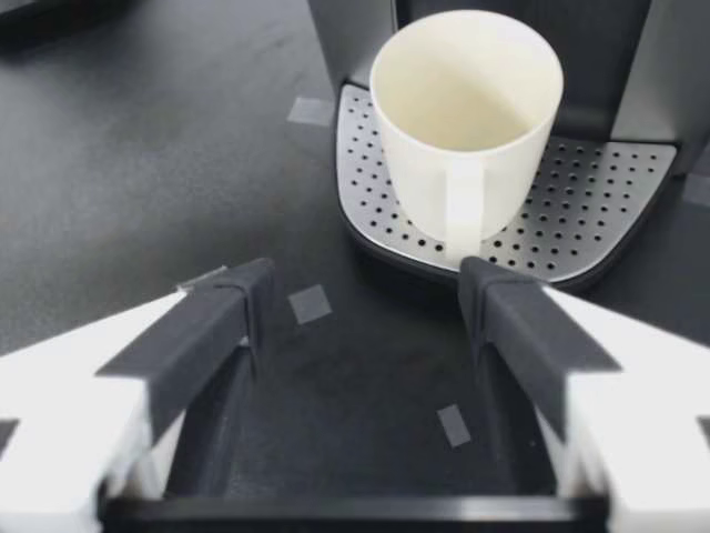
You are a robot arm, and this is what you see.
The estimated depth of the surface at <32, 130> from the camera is 18.1 inches.
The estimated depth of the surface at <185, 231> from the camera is 16.1 inches.
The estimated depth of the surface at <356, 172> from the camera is 14.9 inches.
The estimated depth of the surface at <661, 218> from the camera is 15.1 inches.
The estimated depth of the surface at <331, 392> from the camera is 14.0 inches.
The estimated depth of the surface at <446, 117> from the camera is 14.1 inches.
